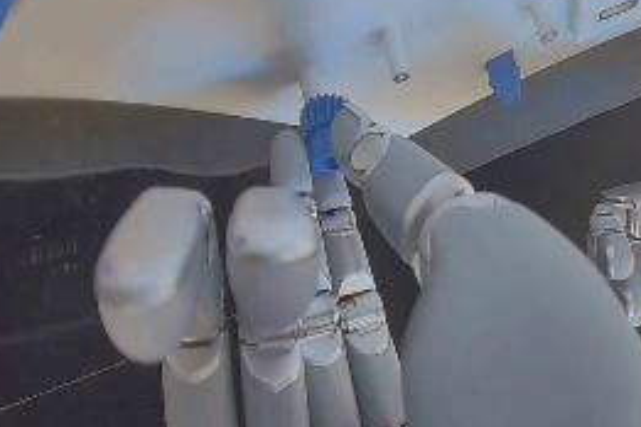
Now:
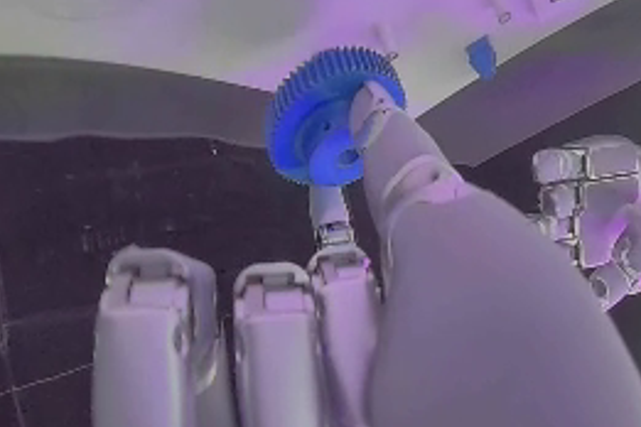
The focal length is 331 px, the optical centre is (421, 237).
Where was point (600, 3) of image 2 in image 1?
[638, 24]
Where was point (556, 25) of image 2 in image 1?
[587, 44]
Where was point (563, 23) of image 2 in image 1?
[594, 41]
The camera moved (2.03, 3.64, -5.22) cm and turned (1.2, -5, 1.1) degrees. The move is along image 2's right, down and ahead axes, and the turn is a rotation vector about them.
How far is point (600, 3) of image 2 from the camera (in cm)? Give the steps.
Same point in image 1: (638, 24)
Lens distortion: too large to triangulate
Depth ≈ 23.7 cm
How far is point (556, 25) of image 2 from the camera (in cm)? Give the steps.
Same point in image 1: (587, 44)
Lens distortion: too large to triangulate
Depth ≈ 25.8 cm
